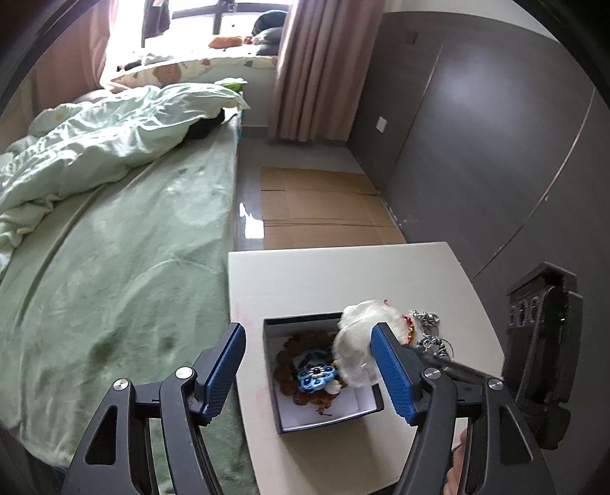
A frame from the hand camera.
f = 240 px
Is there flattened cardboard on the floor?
Yes, by the wall

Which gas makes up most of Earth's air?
Nitrogen

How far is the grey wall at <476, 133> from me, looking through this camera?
Looks like 22.8 inches.

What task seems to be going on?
The gripper seems to be moving small accessories into or out of an open box.

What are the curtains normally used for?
Covering a window and blocking light

